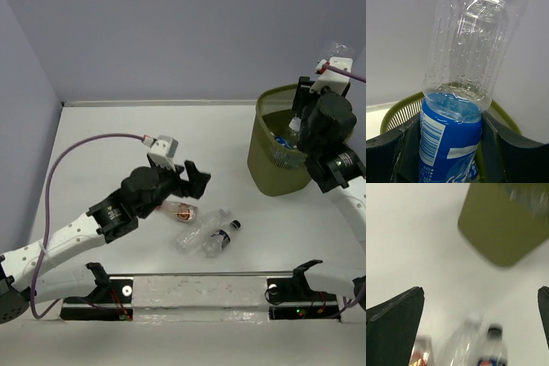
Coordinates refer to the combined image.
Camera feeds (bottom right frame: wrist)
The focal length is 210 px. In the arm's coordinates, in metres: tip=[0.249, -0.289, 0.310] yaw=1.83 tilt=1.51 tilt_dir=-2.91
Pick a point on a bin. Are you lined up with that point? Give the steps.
Bin: at (529, 200)
Spot straight below the gripper: (424, 356)
Error right in the picture ≈ 0.104 m
Error up in the picture ≈ 0.218 m
Picture right, in the arm's axes = (cos(yaw), sin(yaw)) = (cos(1.83), sin(1.83)) = (-0.256, 0.967)
Picture up, in the arm's axes = (-sin(yaw), cos(yaw)) = (-0.967, -0.256)
Move = error right × picture right + error up × picture up = 0.104 × (-0.256, 0.967) + 0.218 × (-0.967, -0.256) = (-0.237, 0.045) m
Target = tip + move = (0.249, -0.289) + (-0.237, 0.045) = (0.012, -0.244) m
Length of the move = √((-0.237)² + 0.045²) = 0.241 m
Lined up (within 0.02 m)? 0.241 ≥ 0.02, so no
